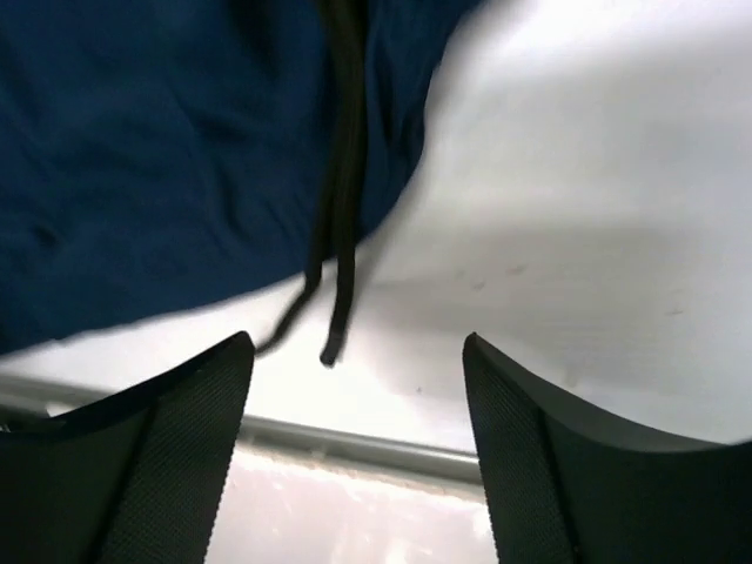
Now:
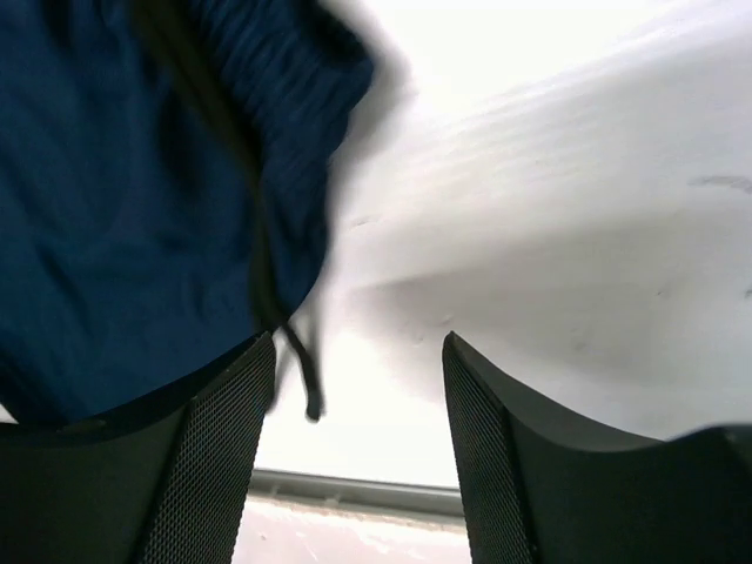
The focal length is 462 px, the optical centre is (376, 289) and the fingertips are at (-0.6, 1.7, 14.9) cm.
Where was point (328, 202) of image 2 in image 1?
[431, 96]
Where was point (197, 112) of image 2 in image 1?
out of view
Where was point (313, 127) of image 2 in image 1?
out of view
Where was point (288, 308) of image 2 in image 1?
[361, 230]
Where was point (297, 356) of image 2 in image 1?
[335, 291]
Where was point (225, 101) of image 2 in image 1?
out of view
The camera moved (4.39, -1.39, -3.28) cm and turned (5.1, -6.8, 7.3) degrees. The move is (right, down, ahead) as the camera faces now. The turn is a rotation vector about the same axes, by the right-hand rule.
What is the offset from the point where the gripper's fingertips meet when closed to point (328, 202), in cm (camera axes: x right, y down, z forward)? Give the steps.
In image 1: (431, 96)
Lens distortion: small
Without the rotation = (431, 96) rotated by (-5.1, 6.8, -7.3) degrees = (462, 131)
Parallax in x = 462 - 328 = 134 px
Pixels from centre = 462 - 376 = 86 px
Depth = (focal length * move right - pixels from centre * move ahead) / parallax = (462 * 4.39 - 86 * (-3.28)) / 134 = (2028.18 - (-282.08)) / 134 = 2310.26 / 134 = 17.2 cm
Right of the camera = (x - centre x) * depth / focal length = (328 - 376) * 17.2 / 462 = -1.8 cm
Down from the camera = (y - centre y) * depth / focal length = (202 - 289) * 17.2 / 462 = -3.2 cm
Offset = (right, down, depth) - fingertips = (-1.8, -3.2, 17.2) - (-0.6, 1.7, 14.9) = (-1.2, -4.9, 2.3) cm
Between the fingers? no
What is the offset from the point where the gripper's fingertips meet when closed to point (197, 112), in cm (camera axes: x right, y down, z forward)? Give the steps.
In image 1: out of view, so can't triangulate
Estimated depth ~ 14.4 cm
Right of the camera = (x - centre x) * depth / focal length = (197 - 376) * 14.4 / 462 = -5.6 cm
Down from the camera = (y - centre y) * depth / focal length = (112 - 289) * 14.4 / 462 = -5.5 cm
Offset = (right, down, depth) - fingertips = (-5.6, -5.5, 14.4) - (-0.6, 1.7, 14.9) = (-5.0, -7.2, -0.5) cm
Between the fingers? no
